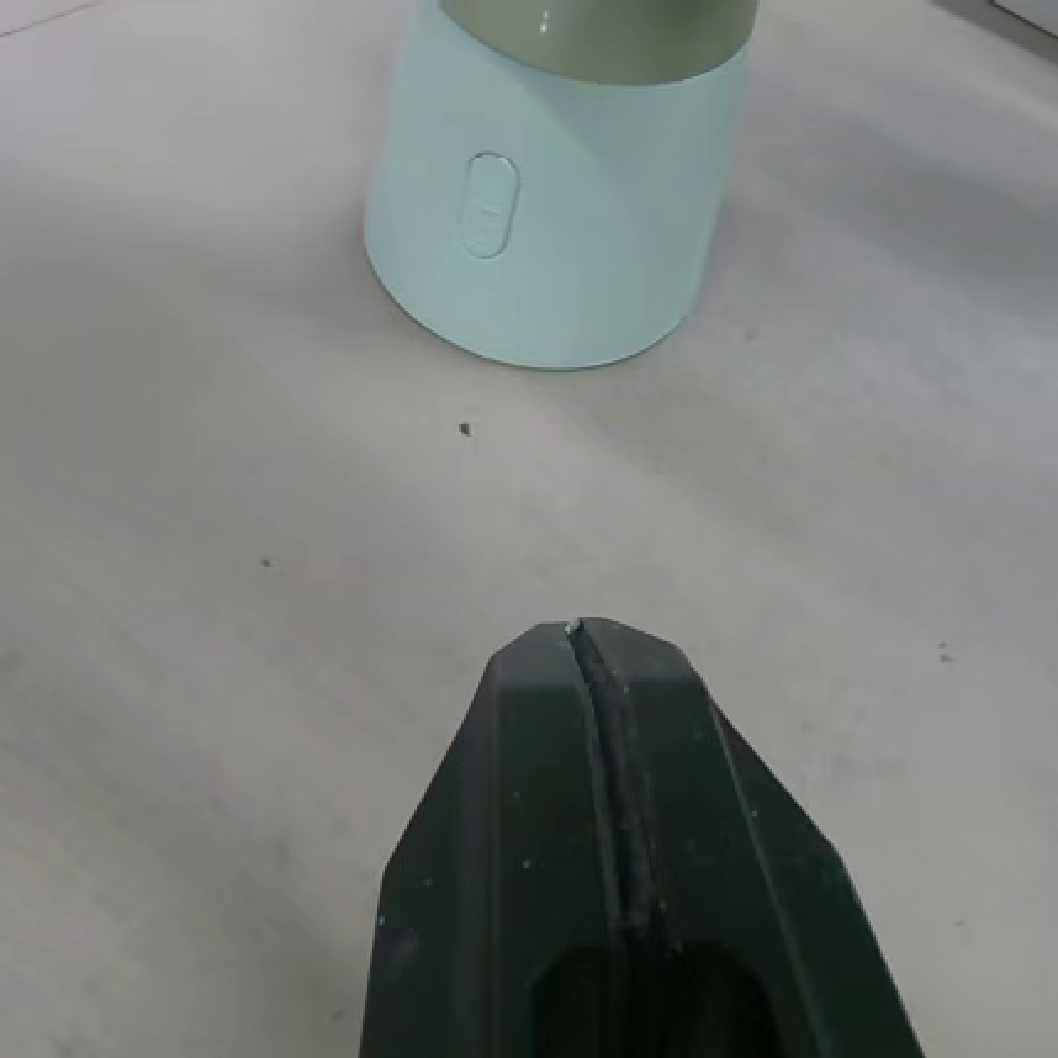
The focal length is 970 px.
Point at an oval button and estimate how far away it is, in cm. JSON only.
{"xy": [489, 178], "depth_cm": 18.2}
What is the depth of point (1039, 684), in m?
0.182
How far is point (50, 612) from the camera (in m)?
0.157
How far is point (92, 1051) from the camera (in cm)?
12.1
